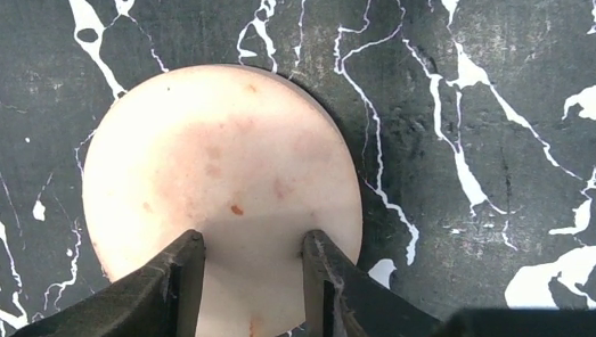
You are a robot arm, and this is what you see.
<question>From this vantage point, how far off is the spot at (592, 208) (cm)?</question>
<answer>14.2</answer>
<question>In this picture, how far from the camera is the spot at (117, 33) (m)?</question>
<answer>0.153</answer>
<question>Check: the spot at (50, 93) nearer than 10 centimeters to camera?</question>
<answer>No.</answer>
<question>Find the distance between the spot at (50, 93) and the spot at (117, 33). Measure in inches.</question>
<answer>1.3</answer>
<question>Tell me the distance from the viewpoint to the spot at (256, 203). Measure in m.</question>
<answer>0.146</answer>
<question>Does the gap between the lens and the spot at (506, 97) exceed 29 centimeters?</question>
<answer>No.</answer>
